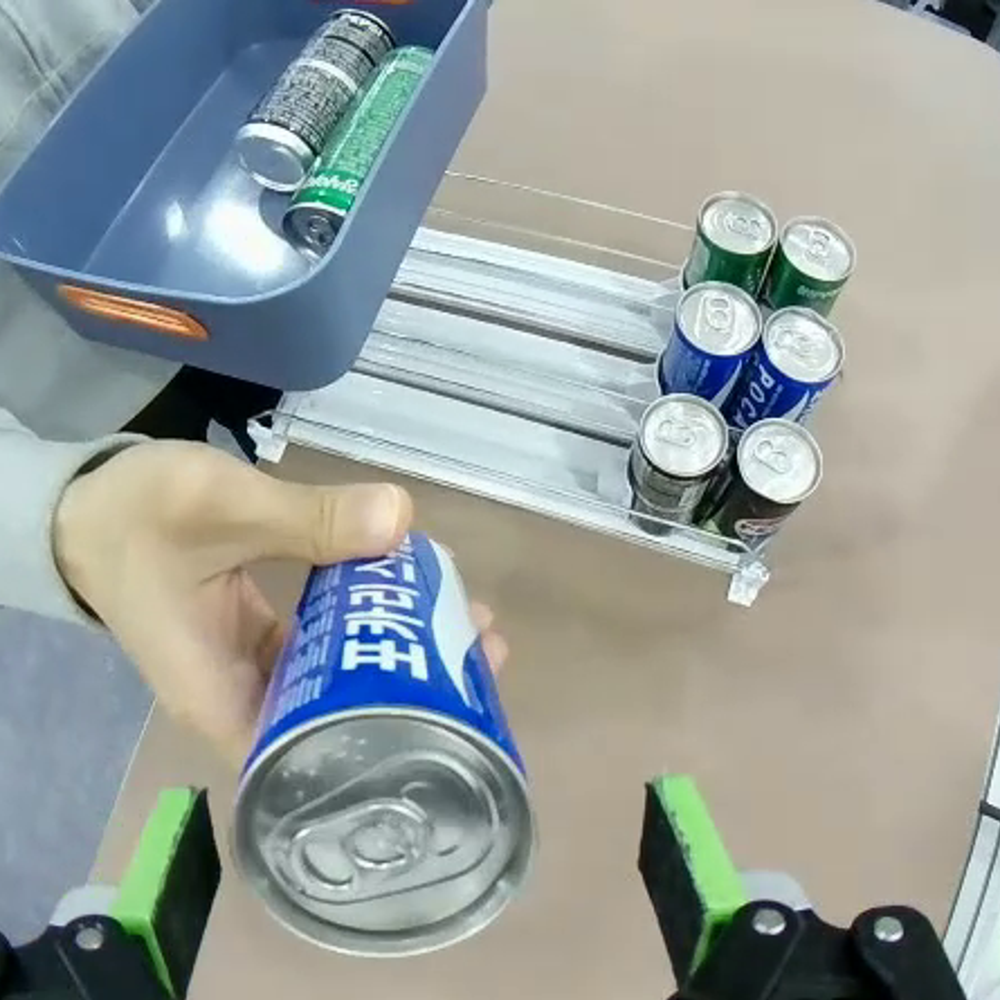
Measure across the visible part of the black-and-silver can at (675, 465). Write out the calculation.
Actual size ≈ 5.0 cm
Opposite edges: (635, 445), (712, 484)
Size in the image = sqrt((712 - 635)^2 + (484 - 445)^2) = 86 px
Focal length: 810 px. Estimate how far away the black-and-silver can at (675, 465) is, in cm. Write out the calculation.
Depth = focal length * actual size / size in the image = 810 * 5.0 / 86 = 47.1 cm
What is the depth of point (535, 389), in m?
0.592
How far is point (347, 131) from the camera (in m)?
0.369
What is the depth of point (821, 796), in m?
0.490
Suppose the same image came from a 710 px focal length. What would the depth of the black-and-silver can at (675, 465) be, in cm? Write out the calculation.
Depth = focal length * actual size / size in the image = 710 * 5.0 / 86 = 41.3 cm
